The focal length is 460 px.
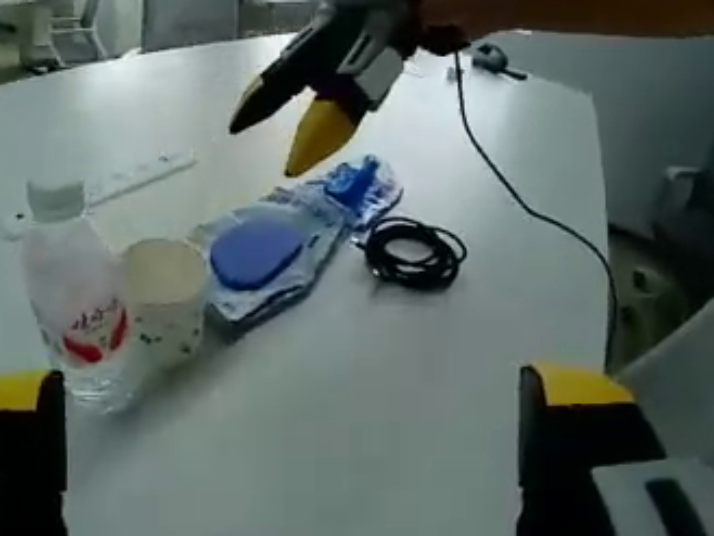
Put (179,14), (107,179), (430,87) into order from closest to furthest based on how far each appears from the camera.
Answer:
(107,179) < (430,87) < (179,14)

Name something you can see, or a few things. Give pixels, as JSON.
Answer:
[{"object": "trailing black cable", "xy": [521, 202]}]

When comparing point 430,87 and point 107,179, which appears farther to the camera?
point 430,87

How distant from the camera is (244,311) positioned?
1.221 feet

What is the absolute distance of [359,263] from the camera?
1.595 ft

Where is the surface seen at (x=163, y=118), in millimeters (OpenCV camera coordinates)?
(-336, -255, 713)

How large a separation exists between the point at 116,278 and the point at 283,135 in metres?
0.547

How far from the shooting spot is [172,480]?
0.256 metres

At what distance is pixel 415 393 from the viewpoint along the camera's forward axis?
1.177 feet

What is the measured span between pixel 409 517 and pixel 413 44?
0.311 metres

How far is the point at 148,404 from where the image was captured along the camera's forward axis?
297 millimetres

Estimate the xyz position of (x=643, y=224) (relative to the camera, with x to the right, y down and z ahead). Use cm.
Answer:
(166.5, -15.5, 226.3)

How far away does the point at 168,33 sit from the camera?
197.3 cm

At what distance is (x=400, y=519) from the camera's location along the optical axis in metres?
0.269

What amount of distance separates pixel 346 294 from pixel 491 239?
9.19 inches

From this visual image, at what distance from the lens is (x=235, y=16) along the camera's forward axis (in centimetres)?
205.3

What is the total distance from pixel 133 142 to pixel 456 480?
0.622 m

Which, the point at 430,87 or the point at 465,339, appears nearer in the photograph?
the point at 465,339
